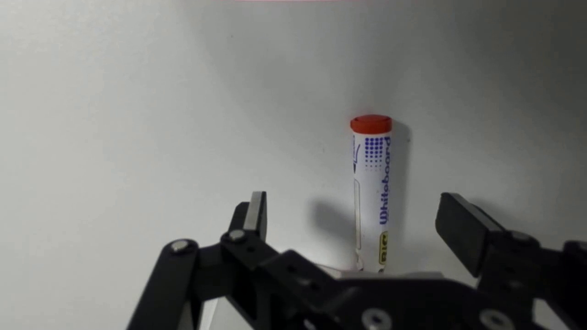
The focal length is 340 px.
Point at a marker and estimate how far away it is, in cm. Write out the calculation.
Location: (372, 125)
Opposite edges: (354, 193), (390, 193)
Size in pixels = 390 - 354 = 36 px
Actual size ≈ 2.0 cm
Depth = focal length * actual size / size in pixels = 340 * 2.0 / 36 = 18.9 cm
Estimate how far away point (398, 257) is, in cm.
22.0
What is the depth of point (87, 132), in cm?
18.4
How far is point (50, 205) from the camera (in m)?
0.198
